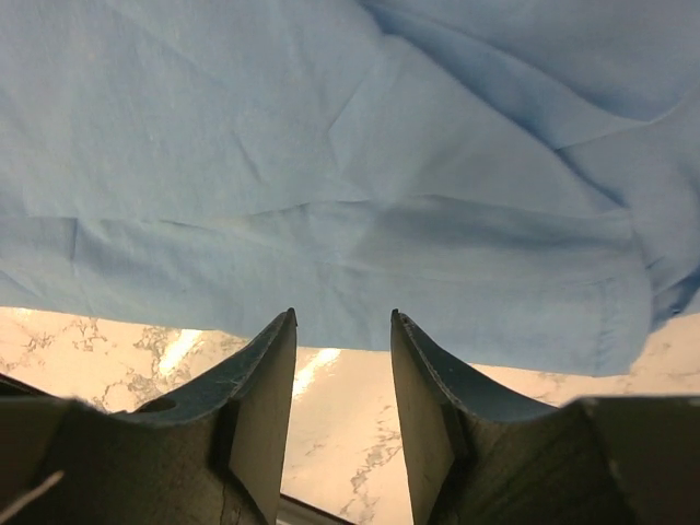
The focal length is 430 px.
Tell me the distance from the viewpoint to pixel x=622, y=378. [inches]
9.7 in
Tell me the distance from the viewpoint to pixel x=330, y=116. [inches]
6.7 in
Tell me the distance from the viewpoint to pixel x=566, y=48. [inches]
6.0 in
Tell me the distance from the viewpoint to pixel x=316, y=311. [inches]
8.9 in
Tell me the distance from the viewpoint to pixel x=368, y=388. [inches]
10.2 in
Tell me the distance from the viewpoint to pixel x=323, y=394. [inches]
10.4 in
